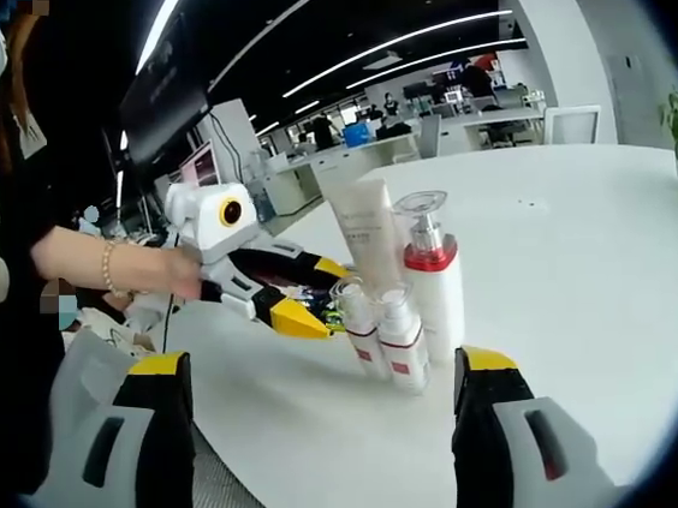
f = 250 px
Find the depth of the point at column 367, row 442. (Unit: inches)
I'd say 7.1 inches.
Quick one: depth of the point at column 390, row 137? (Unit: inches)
95.7 inches, roughly.
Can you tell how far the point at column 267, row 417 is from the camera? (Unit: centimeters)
Roughly 23.4 centimeters from the viewpoint.
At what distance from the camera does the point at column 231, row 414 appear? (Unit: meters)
I'd estimate 0.245 meters.
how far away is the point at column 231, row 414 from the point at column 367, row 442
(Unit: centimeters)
Just about 17.0 centimeters.
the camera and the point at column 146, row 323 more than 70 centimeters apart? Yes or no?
Yes.
